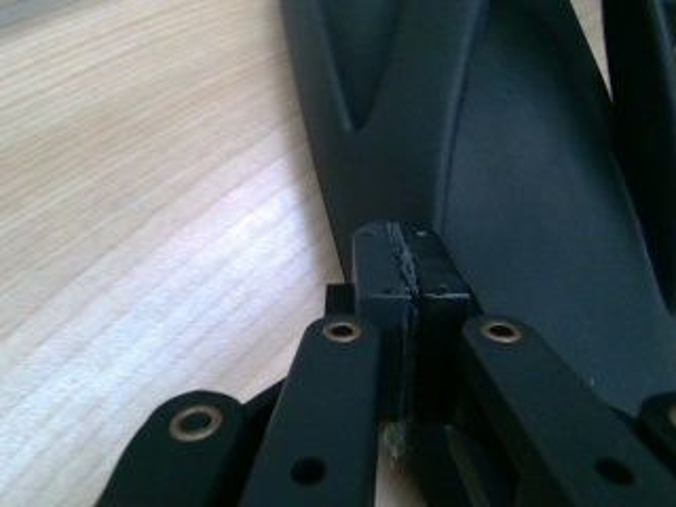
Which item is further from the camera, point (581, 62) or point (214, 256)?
point (581, 62)

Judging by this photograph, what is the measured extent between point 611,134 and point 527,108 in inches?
1.41

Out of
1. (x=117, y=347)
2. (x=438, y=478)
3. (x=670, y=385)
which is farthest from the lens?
(x=670, y=385)

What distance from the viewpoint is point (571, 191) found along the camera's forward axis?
159 millimetres

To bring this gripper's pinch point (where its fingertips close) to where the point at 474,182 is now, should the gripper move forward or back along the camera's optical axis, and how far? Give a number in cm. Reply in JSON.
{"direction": "forward", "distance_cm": 3.6}

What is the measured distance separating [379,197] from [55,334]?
0.090 m

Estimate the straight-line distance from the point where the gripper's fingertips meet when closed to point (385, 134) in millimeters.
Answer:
33

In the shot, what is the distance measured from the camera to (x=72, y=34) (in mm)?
151

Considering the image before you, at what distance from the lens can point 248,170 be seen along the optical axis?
14.6cm

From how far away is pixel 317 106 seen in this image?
0.145 m

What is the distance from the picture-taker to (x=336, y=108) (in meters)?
0.135

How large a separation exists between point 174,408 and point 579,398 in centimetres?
5.4

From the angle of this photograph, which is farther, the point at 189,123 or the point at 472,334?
the point at 189,123

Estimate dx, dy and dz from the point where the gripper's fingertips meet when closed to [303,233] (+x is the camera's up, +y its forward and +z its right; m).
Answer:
(0.008, 0.031, -0.023)

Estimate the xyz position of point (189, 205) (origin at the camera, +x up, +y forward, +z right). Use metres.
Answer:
(0.014, 0.138, -0.044)

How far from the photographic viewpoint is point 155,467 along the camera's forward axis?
53 mm

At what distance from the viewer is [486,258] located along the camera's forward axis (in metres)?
0.139

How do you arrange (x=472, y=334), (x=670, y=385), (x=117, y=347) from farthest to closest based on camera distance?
1. (x=670, y=385)
2. (x=117, y=347)
3. (x=472, y=334)

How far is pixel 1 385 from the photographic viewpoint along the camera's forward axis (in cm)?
11.2

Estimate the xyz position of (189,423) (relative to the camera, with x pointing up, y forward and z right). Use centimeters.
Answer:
(-2.3, 6.1, -2.0)

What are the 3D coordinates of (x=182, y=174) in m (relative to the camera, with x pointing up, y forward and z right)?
(0.024, 0.141, -0.047)

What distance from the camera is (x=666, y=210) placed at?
0.503 ft

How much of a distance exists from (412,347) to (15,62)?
0.150 metres

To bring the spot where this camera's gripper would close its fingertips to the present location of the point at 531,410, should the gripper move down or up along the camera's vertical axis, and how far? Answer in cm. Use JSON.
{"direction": "down", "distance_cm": 1.8}

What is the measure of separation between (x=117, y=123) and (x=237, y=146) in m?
0.037

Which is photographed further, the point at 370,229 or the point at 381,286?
the point at 370,229

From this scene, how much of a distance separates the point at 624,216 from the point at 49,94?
0.642 ft
